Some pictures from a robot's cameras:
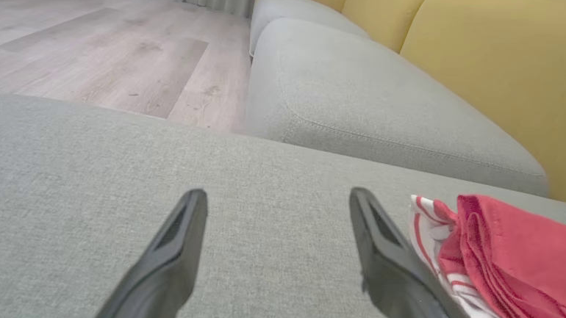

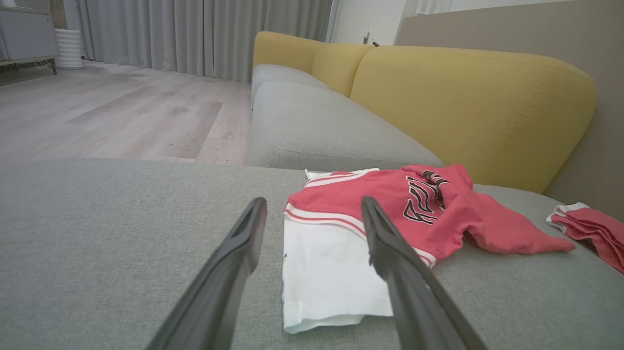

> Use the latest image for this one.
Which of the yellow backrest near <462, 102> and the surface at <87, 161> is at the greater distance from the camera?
The yellow backrest near <462, 102> is deeper.
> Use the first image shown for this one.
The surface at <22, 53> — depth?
That's 134.6 centimeters.
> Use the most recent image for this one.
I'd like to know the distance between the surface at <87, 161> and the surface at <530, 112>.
Straight line: 92.0 centimeters.
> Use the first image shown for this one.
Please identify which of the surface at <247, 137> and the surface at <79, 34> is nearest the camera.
The surface at <247, 137>.
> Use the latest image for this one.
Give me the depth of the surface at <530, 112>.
Estimated at 58.2 centimeters.
